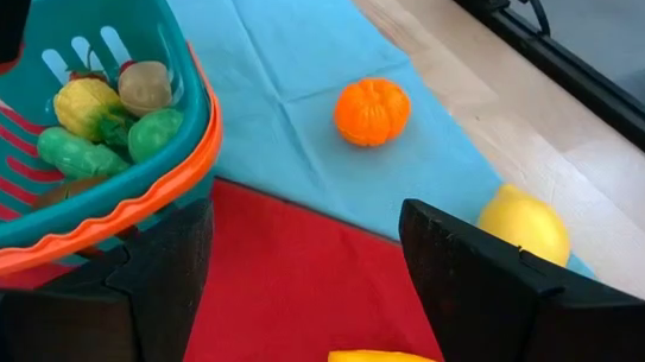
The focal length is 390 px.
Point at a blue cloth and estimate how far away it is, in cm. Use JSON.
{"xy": [288, 43], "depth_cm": 36.9}
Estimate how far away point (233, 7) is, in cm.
41.7
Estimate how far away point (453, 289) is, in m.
0.079
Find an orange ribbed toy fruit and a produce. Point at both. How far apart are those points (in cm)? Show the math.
Orange ribbed toy fruit: at (372, 112), depth ≈ 26.0 cm
Produce: at (156, 128), depth ≈ 26.2 cm
Gap in the image plane ≈ 14.7 cm
Depth gap = 26.2 − 26.0 = 0.2 cm
Straight-line distance = √(gap in the image plane² + depth gap²) = √(14.7² + 0.2²) = 14.7 cm
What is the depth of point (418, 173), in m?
0.267
